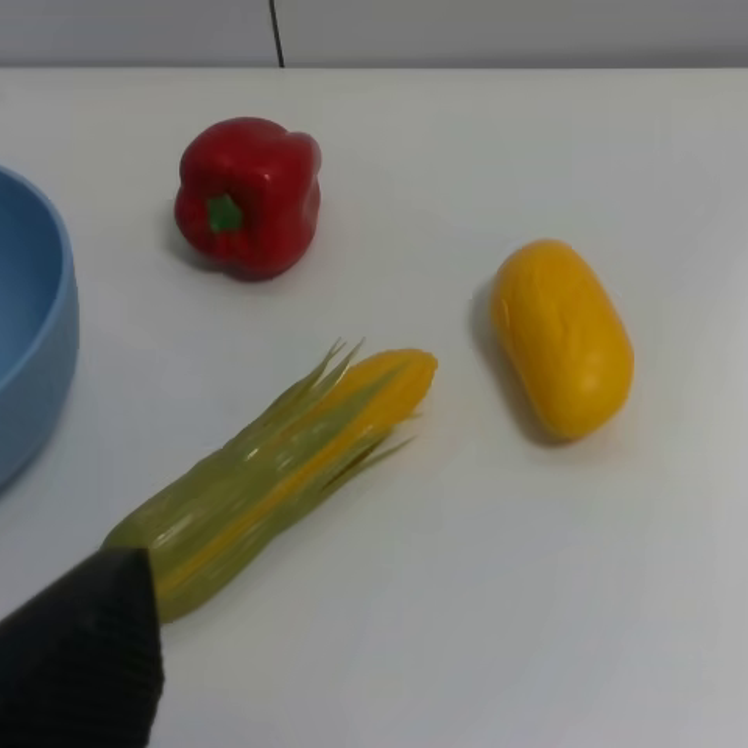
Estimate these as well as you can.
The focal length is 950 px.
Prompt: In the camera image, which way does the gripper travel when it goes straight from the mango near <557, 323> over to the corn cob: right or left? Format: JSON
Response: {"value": "left"}

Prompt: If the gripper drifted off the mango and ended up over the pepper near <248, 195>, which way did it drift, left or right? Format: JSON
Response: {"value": "left"}

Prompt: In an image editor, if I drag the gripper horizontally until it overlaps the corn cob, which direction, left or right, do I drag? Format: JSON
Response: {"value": "left"}

